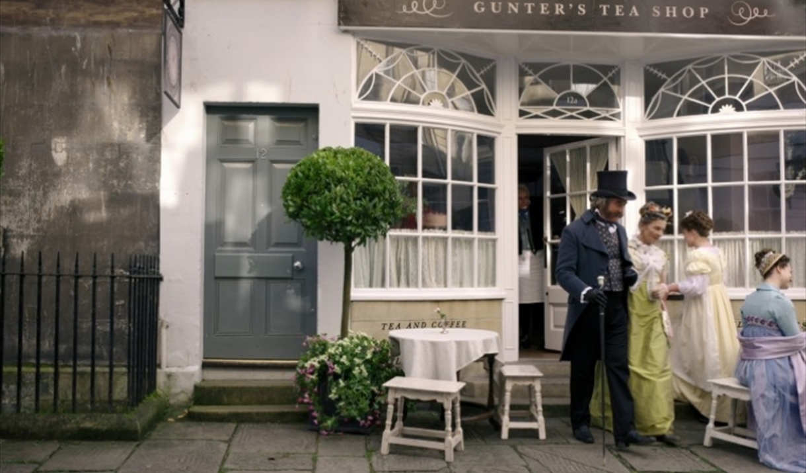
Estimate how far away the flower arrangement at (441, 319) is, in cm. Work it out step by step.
Edges: (438, 307), (445, 333)
Actual span ≈ 23.7 cm
Apparent span = sqrt((445 - 438)^2 + (333 - 307)^2) = 27 px
Focal length ≈ 870 px
Depth = focal length * actual span / apparent span = 870 * 23.7 / 27 = 763.7 cm
